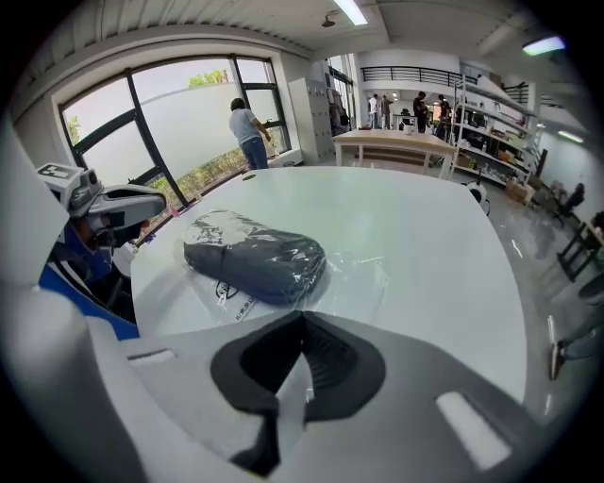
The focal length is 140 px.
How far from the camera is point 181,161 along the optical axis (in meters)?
1.492

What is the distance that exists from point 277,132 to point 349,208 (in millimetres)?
3482

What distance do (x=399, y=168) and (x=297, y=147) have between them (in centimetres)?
231.4

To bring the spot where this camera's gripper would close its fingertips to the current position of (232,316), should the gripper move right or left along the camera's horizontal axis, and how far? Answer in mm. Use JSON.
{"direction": "left", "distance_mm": 78}

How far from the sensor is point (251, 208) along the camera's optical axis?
336 millimetres

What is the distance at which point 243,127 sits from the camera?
61.49 inches

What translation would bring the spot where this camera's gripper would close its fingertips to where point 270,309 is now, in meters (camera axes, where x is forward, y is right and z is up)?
(0.043, -0.029, -0.025)

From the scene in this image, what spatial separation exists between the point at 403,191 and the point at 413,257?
194 mm

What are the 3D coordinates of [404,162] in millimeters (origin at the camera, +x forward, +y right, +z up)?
(2610, 2347, 1812)

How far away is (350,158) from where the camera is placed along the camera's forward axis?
122.05 inches

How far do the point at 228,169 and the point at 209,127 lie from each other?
2.476 feet

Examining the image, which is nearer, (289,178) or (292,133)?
(289,178)

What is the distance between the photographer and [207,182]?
76.08 inches

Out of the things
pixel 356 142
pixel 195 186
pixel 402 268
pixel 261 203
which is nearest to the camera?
pixel 402 268

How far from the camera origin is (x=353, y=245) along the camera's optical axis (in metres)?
0.198

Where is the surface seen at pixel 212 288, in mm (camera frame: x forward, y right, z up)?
(185, -133, -70)

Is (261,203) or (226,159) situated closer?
(261,203)

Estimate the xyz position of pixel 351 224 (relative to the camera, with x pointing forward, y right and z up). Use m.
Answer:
(0.231, 0.083, 0.029)

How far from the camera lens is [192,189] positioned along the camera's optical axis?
5.791 feet

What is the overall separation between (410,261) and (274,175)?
0.475m

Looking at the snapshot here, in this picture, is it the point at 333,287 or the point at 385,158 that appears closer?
the point at 333,287

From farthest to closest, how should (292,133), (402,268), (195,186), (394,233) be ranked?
(292,133) → (195,186) → (394,233) → (402,268)

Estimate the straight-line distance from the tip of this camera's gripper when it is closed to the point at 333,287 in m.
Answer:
0.068

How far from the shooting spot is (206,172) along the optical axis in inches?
73.11

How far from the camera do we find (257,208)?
32.6 centimetres

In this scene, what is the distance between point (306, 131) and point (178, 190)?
8.733 ft

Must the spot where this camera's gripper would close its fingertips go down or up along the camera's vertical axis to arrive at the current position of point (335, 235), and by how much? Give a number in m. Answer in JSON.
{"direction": "up", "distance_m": 0.062}
